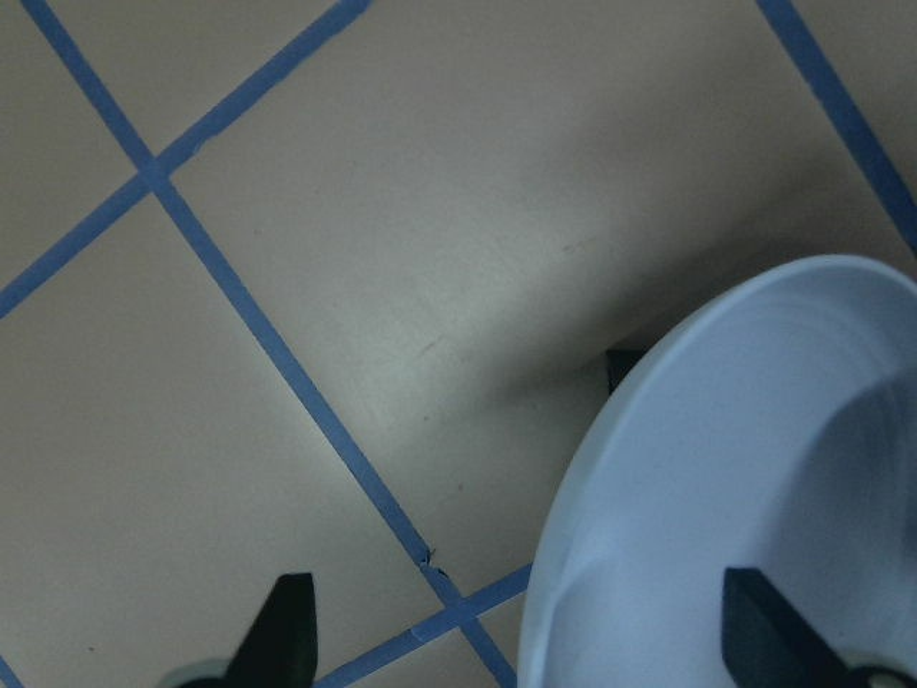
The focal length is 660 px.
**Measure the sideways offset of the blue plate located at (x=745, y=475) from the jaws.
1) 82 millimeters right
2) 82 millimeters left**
1)

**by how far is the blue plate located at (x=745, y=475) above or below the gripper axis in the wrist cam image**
7 millimeters up

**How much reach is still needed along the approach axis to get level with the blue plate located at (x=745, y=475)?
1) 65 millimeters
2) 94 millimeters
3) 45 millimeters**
1)

